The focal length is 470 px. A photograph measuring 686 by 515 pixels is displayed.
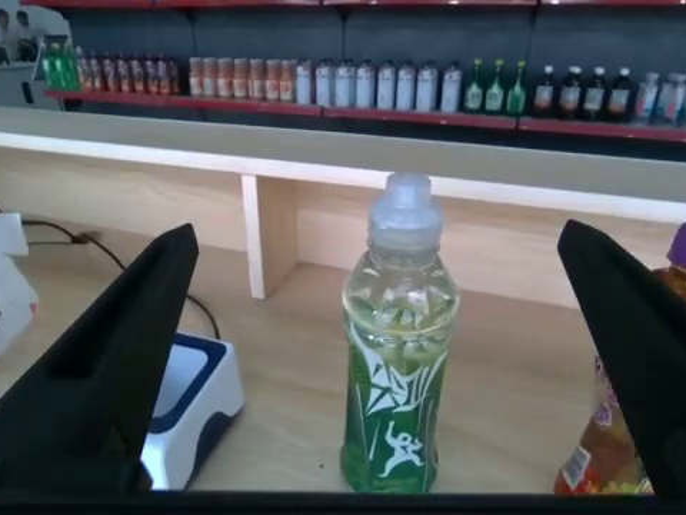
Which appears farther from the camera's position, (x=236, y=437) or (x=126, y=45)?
(x=126, y=45)

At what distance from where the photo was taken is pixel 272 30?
2024mm

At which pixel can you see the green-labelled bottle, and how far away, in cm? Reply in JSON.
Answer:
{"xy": [400, 344], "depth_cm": 23.5}

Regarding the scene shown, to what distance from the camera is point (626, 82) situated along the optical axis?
1528 millimetres

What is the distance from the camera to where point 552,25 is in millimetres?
1637

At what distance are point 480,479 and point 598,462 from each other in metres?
0.07

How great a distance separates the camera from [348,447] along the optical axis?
29.8cm

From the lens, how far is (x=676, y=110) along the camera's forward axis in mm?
1452

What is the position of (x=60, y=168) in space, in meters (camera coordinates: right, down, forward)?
(-0.386, -0.122, 0.638)

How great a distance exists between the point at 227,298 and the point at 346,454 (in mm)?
239

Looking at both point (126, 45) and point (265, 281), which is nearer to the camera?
point (265, 281)

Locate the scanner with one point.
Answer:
(190, 408)

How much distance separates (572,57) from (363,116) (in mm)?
785

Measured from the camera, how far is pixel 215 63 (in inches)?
78.64

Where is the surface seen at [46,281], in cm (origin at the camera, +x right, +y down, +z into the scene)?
(-34.4, 2.7, 54.1)

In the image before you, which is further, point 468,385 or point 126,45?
point 126,45

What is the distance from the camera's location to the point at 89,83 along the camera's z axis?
2.10m

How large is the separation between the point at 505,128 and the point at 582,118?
26.6 cm

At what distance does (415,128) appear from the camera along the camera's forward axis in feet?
6.16
